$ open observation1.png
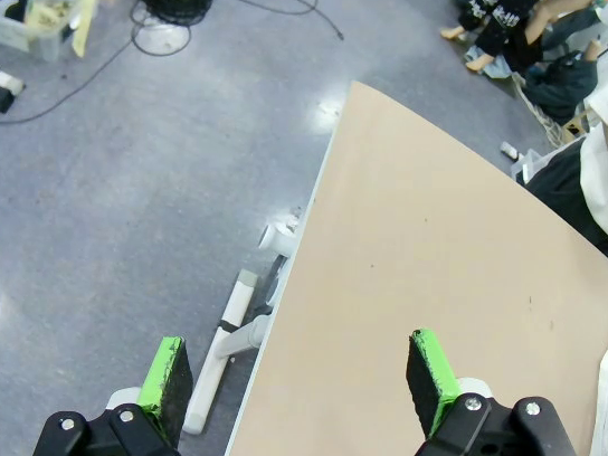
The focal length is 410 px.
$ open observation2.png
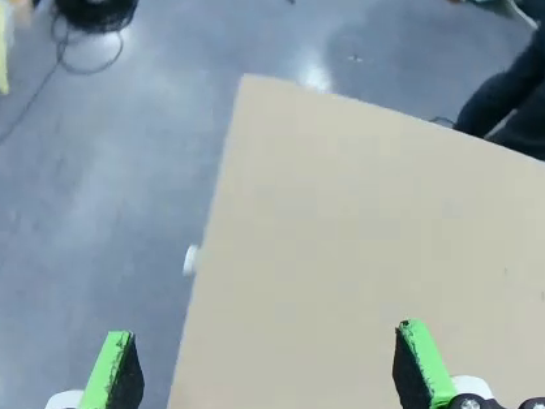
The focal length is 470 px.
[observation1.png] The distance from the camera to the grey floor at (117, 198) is 4.0 feet.
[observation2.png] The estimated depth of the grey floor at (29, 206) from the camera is 4.3 feet.
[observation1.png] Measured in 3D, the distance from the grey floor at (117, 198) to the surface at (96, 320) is 1.3 feet.
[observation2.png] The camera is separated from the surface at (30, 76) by 5.0 feet.
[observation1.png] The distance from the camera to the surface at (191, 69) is 4.9 feet.
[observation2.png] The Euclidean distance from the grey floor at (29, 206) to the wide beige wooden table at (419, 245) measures 4.1 feet.
